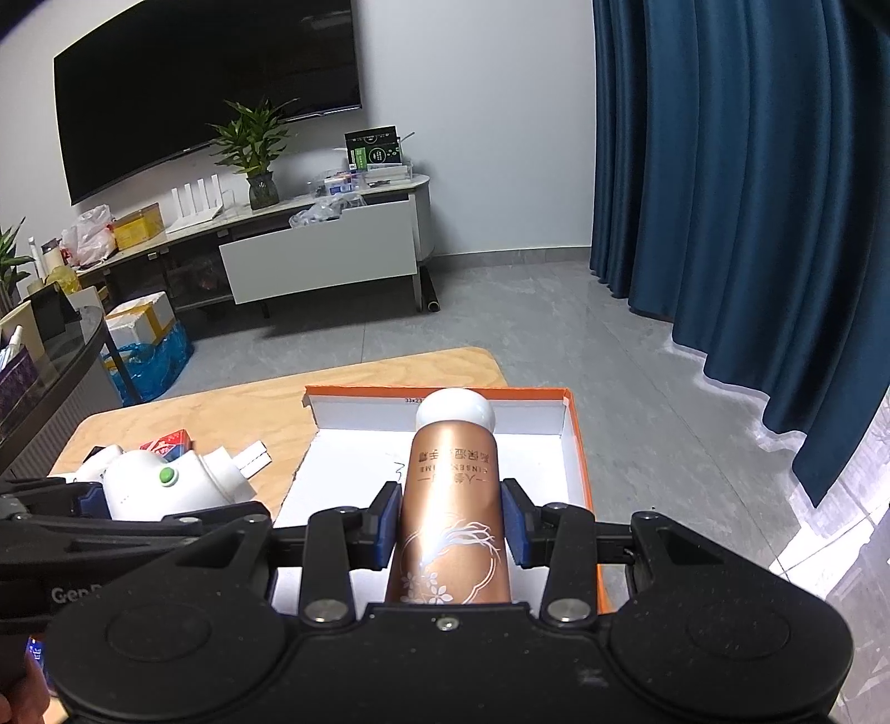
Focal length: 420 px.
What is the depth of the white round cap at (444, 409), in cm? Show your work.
Actual size ≈ 2.8 cm
Edge pixels: (418, 408), (493, 411)
Size in pixels = sqrt((493 - 418)^2 + (411 - 408)^2) = 75 px
Depth = focal length * actual size / size in pixels = 420 * 2.8 / 75 = 15.7 cm
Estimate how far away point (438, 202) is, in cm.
152.9
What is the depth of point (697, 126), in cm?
84.7
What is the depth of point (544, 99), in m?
1.264
